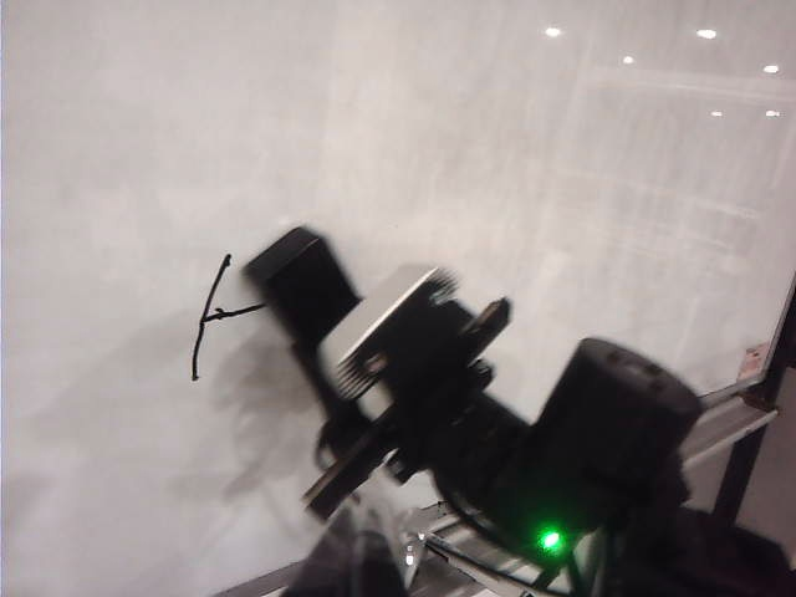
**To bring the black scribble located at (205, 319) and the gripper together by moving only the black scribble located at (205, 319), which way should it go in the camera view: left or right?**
Right.

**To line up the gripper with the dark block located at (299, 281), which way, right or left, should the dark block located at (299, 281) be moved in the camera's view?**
Right.

